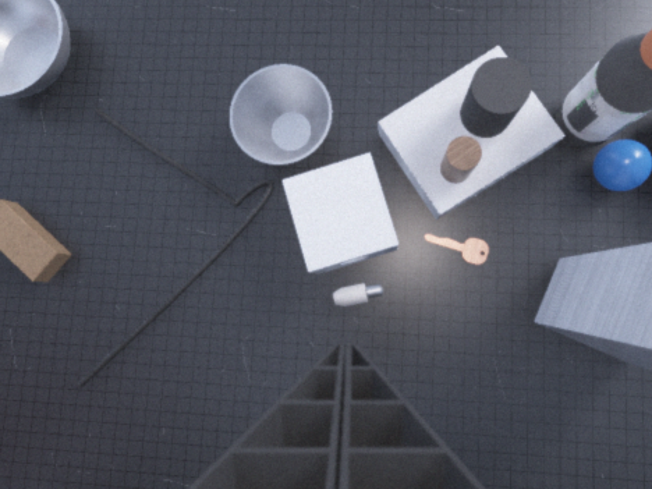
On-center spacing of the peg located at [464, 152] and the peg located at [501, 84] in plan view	51 mm
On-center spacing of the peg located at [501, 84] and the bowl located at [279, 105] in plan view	164 mm
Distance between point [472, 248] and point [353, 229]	107 mm
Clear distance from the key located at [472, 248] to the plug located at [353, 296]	54 mm
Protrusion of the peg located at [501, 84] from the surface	50 mm
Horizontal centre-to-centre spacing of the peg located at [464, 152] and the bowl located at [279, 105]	145 mm
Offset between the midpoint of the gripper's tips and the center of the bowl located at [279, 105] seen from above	179 mm
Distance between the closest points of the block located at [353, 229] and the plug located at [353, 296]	17 mm
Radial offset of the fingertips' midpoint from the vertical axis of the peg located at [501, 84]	192 mm
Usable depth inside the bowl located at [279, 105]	39 mm
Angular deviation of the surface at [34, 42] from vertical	90 deg
